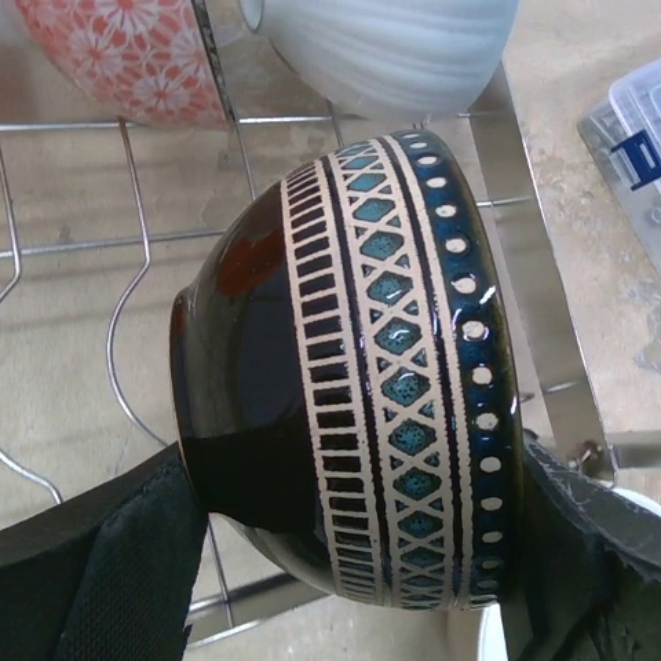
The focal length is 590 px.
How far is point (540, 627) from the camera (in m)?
0.107
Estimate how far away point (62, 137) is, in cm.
23.3
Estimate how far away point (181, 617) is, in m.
0.119
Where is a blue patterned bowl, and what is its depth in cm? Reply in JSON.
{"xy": [344, 379], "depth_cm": 9.5}
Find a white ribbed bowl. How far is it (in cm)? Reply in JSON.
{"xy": [397, 58], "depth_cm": 17.4}
